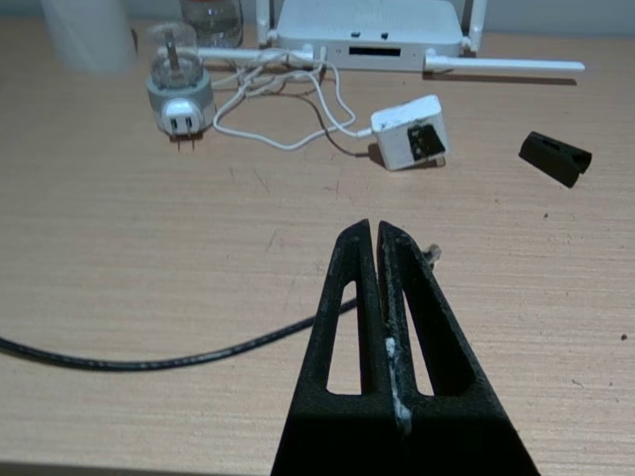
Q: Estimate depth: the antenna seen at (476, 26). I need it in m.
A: 0.594
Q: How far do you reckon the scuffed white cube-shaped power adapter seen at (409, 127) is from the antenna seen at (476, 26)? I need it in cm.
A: 24.8
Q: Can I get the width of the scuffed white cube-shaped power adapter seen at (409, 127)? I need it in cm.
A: 5.6
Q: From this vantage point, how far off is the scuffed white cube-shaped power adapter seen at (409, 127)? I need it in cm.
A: 43.1
